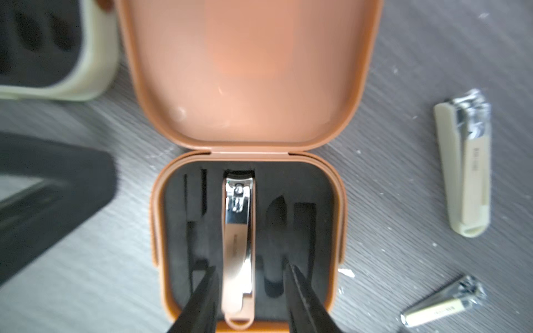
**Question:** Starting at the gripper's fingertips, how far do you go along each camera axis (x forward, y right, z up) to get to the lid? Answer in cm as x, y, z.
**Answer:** [-0.9, -0.8, 8.5]

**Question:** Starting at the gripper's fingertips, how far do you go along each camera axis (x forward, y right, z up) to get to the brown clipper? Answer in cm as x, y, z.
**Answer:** [0.5, -1.2, 1.9]

